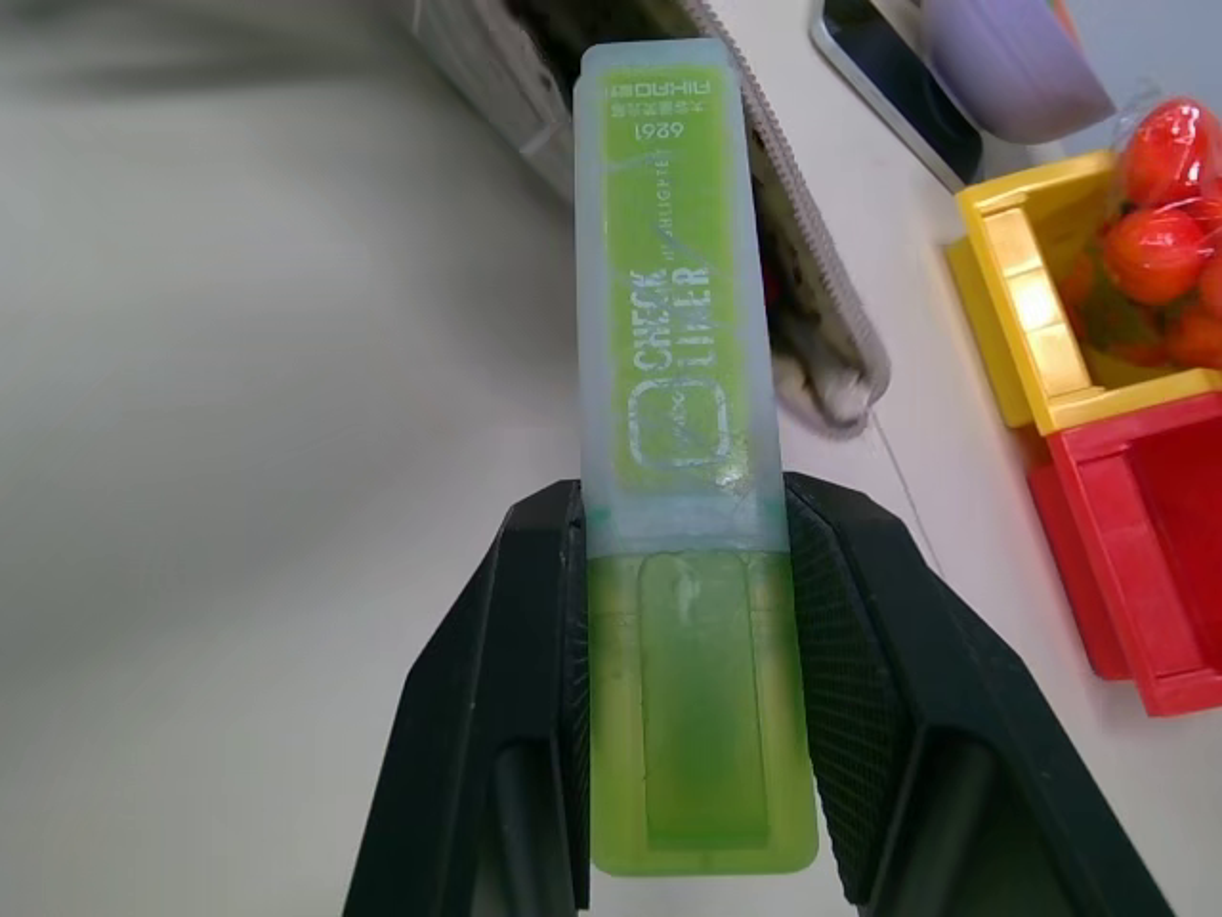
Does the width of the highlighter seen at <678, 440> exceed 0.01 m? yes
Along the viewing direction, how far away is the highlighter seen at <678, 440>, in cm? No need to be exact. 9
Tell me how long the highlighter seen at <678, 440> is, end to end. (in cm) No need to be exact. 11
